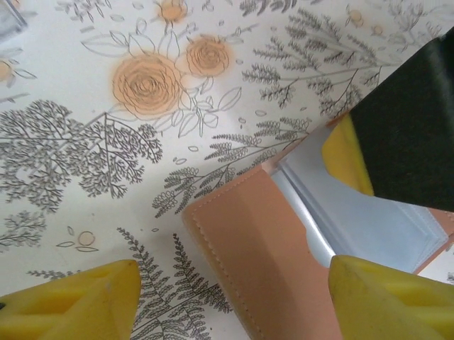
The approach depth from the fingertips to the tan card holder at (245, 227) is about 3.6 cm.
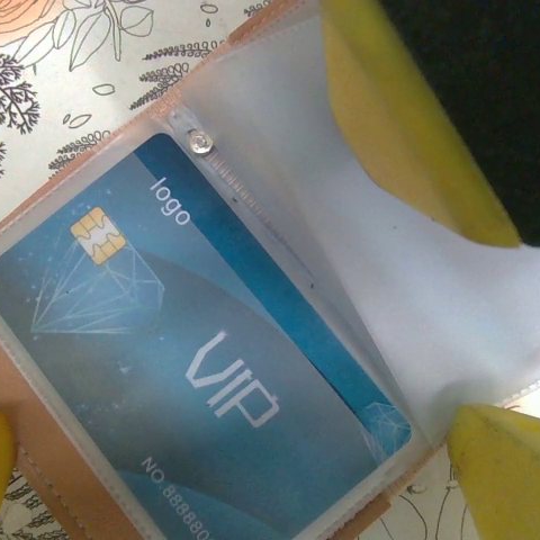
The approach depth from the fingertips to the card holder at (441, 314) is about 1.4 cm.
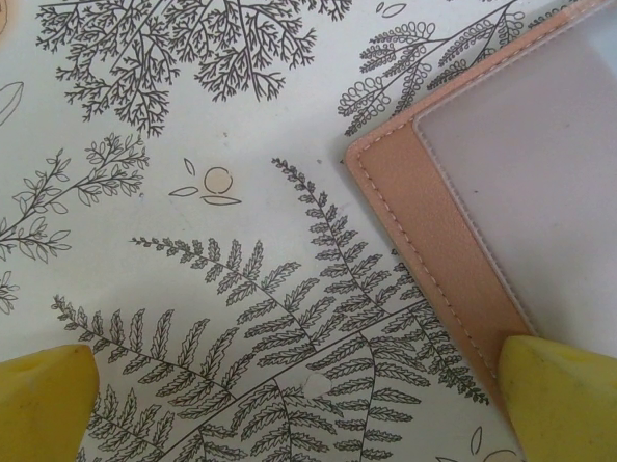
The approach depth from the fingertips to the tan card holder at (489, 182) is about 2.2 cm.
